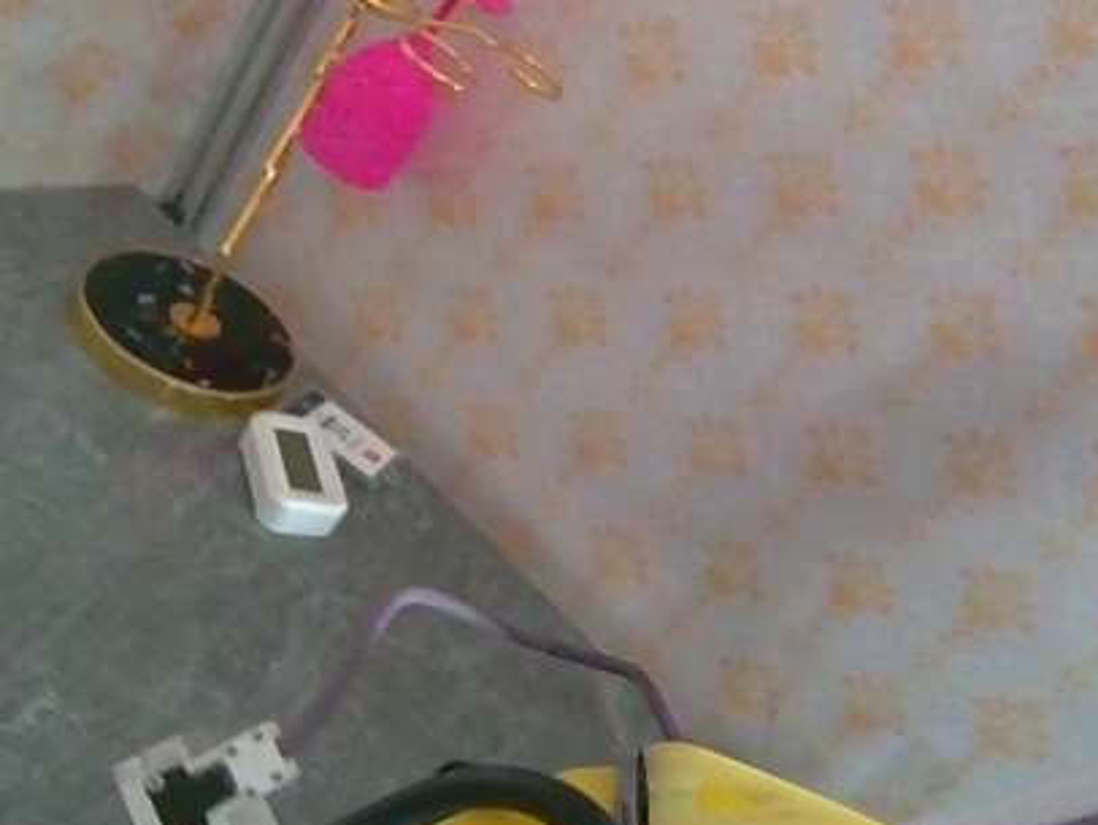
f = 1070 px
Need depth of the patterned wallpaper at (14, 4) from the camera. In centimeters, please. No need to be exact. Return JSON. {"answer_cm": 67}
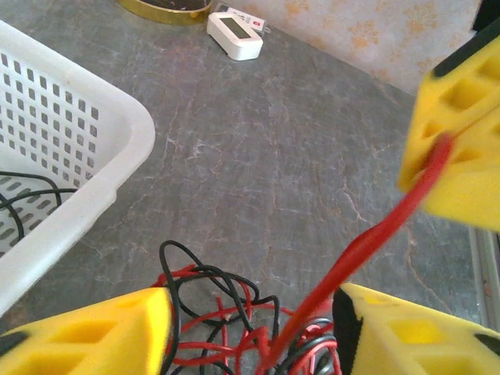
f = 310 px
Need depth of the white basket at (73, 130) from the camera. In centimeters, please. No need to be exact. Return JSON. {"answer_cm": 21}
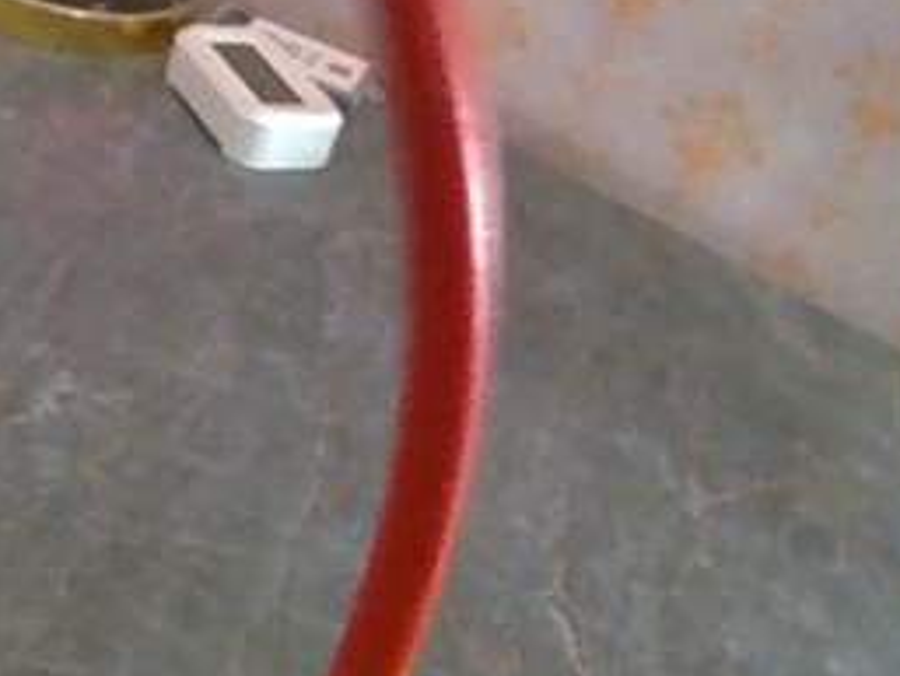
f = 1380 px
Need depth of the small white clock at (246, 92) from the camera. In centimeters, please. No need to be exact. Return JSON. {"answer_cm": 62}
